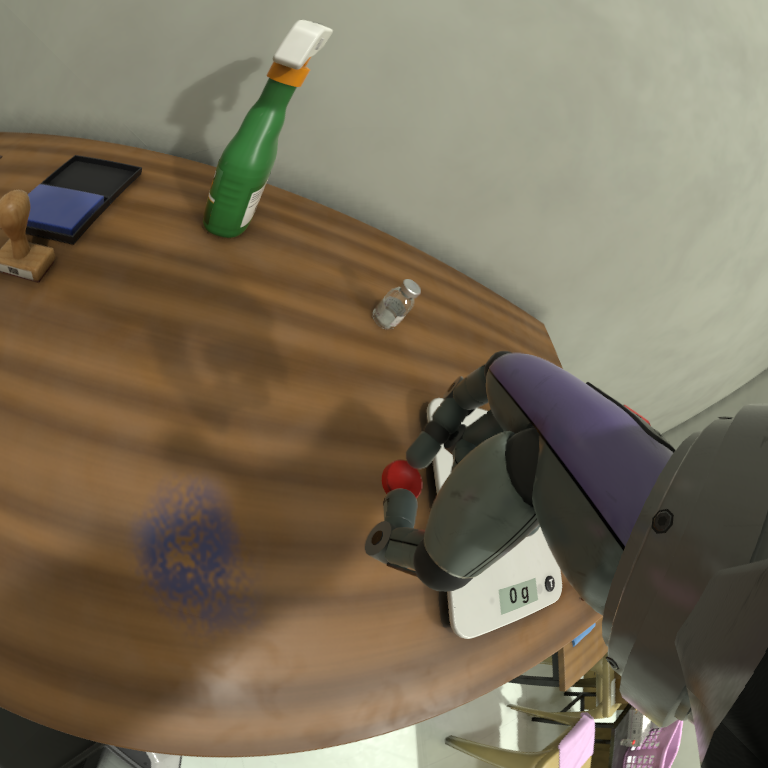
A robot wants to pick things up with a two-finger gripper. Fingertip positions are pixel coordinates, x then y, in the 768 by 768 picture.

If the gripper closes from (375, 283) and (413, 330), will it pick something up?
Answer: Yes

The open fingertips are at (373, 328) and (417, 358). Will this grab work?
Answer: No

